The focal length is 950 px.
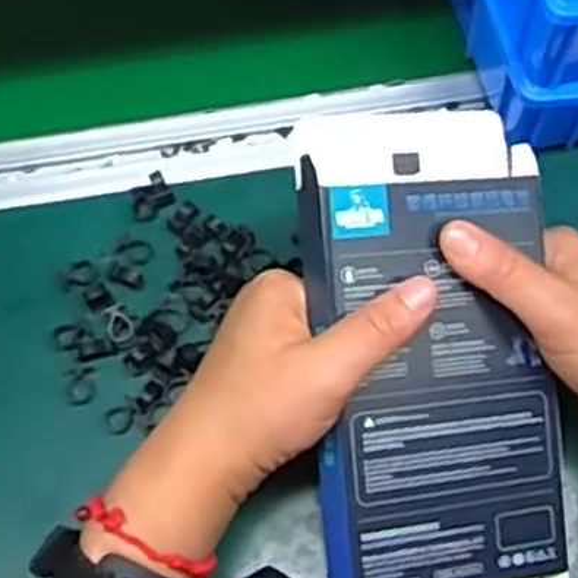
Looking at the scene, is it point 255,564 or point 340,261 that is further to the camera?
point 255,564

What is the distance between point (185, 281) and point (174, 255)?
15mm

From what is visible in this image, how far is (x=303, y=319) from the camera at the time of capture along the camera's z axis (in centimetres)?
37.9

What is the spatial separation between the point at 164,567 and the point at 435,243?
0.163 meters

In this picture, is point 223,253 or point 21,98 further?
point 21,98

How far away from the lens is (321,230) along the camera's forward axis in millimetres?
376

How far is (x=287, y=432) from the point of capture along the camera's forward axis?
0.356m

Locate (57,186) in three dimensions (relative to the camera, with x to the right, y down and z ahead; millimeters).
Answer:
(-122, -54, 501)

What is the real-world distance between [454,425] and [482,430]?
1.3 cm

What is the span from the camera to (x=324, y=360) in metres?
0.354

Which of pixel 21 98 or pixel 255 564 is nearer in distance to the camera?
pixel 255 564

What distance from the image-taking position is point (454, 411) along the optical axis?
38.5 cm

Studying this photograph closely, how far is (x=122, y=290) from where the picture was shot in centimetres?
47.1

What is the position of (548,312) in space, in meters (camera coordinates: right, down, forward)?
(0.101, 0.009, 0.370)

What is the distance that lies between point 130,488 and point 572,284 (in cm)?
18.9

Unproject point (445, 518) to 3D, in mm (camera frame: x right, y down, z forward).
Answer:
(63, 92, 383)

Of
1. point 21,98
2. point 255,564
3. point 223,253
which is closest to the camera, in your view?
point 255,564

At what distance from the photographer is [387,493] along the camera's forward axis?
1.235ft

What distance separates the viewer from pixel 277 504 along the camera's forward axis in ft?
1.444

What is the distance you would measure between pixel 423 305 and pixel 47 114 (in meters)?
0.490

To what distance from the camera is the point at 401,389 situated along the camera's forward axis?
1.241ft

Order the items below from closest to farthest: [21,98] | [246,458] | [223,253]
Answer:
[246,458] → [223,253] → [21,98]

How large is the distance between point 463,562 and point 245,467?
3.92 inches
